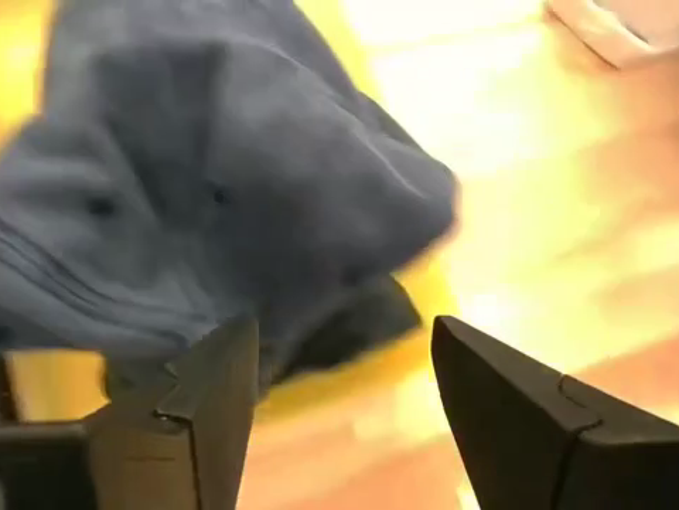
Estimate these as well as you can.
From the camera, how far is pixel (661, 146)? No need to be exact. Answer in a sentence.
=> The scene depth at pixel (661, 146) is 33 centimetres.
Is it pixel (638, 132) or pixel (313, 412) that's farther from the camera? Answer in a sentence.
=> Of pixel (638, 132) and pixel (313, 412), the more distant from the viewpoint is pixel (638, 132).
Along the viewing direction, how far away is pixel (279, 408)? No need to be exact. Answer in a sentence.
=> From where the picture was taken, pixel (279, 408) is about 26 centimetres away.
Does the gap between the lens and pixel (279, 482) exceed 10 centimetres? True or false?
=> true
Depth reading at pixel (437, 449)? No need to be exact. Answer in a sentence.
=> The depth of pixel (437, 449) is 27 centimetres.
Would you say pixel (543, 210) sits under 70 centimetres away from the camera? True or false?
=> true
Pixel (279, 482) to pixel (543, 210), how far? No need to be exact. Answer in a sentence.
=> Pixel (279, 482) and pixel (543, 210) sit about 24 centimetres from each other.
